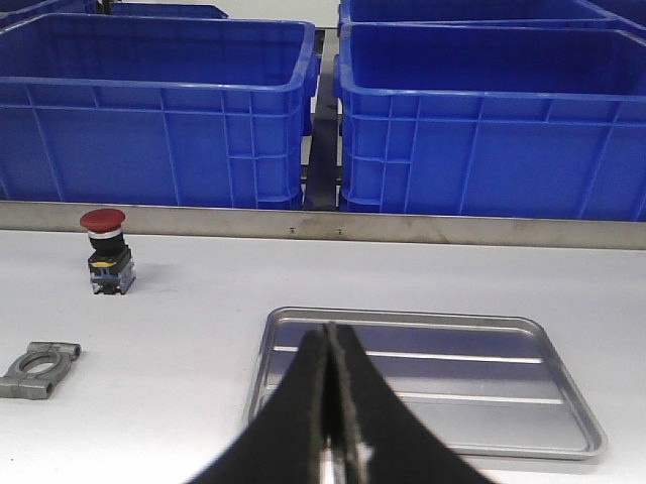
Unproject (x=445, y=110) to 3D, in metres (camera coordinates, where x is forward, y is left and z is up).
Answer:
(0.516, -0.130, 0.124)

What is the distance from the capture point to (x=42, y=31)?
0.762 meters

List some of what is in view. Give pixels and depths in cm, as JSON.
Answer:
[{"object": "red-capped push button", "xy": [107, 251], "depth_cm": 46.6}, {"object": "grey metal clamp block", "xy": [39, 370], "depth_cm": 38.0}, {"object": "silver-grey tray", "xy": [434, 378], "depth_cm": 38.2}]

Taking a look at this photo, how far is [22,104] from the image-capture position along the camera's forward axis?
0.529 m

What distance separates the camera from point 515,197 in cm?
57.4

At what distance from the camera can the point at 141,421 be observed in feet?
1.119

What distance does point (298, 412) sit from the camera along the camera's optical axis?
0.079 metres

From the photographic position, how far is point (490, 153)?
0.543 m

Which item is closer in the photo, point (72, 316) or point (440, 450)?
point (440, 450)

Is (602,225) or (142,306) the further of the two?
(602,225)

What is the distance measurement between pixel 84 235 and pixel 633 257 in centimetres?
63.5

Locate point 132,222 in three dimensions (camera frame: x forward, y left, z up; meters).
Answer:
(0.595, 0.223, 0.010)

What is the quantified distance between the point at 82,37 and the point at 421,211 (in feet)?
1.982

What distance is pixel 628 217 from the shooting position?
58.0 cm

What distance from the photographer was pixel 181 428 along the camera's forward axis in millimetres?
336

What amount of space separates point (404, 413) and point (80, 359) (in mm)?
386

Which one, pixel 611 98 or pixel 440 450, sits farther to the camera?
pixel 611 98

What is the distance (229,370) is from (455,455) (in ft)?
1.121
